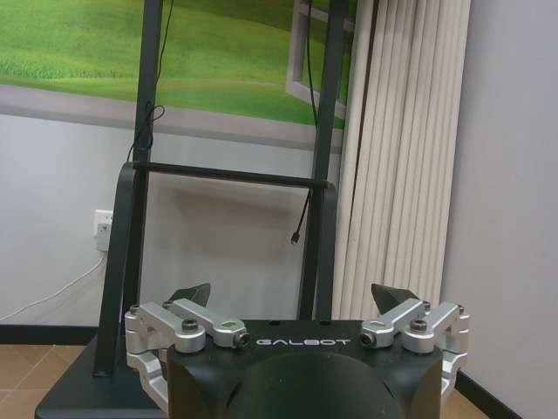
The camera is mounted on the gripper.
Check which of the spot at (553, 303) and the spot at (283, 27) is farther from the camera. spot at (283, 27)
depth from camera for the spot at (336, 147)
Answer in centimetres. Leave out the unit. 116.9
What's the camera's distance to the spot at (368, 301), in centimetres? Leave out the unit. 107.7
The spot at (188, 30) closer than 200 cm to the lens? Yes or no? yes
